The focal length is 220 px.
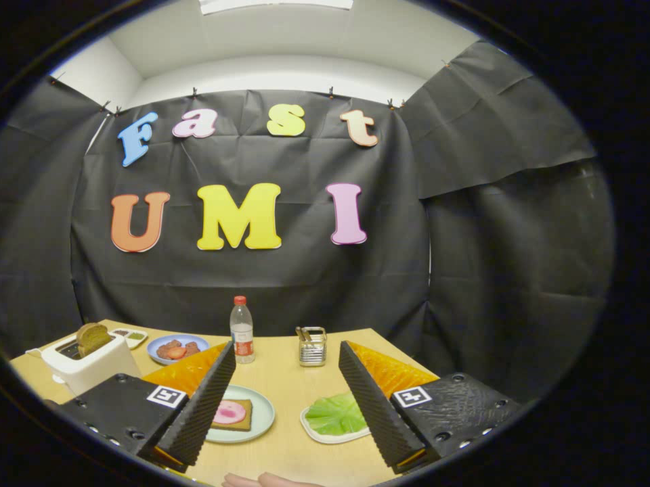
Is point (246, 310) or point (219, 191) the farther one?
point (219, 191)

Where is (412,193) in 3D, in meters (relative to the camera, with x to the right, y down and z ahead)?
(0.451, -0.289, 1.029)

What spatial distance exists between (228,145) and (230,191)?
281mm

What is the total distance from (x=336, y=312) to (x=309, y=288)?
18.7cm

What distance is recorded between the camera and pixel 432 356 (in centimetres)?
84.2

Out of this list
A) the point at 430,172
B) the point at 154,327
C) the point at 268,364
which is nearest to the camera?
the point at 268,364

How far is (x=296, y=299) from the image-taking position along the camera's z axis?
89.7 centimetres

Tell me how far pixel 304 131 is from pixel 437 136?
0.696 metres

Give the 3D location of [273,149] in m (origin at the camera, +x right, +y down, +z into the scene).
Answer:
(-0.225, -0.512, 0.916)

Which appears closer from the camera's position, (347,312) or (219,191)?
(219,191)

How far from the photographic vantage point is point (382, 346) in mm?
639

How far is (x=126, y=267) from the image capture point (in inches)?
26.01

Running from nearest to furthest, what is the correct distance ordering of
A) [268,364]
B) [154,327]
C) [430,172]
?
[268,364], [154,327], [430,172]

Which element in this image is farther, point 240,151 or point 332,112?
point 332,112

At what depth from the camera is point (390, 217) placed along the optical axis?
100.6cm

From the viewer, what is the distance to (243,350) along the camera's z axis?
0.492 metres

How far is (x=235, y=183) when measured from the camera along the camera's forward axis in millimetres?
856

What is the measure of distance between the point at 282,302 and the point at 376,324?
47.4 centimetres

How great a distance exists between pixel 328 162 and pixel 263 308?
82.1cm

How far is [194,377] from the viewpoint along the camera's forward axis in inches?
2.97

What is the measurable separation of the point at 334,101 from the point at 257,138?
57.2 centimetres

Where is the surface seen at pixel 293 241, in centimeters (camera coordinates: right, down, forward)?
(-13.2, -0.8, 91.4)

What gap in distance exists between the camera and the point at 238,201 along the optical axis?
2.822 ft
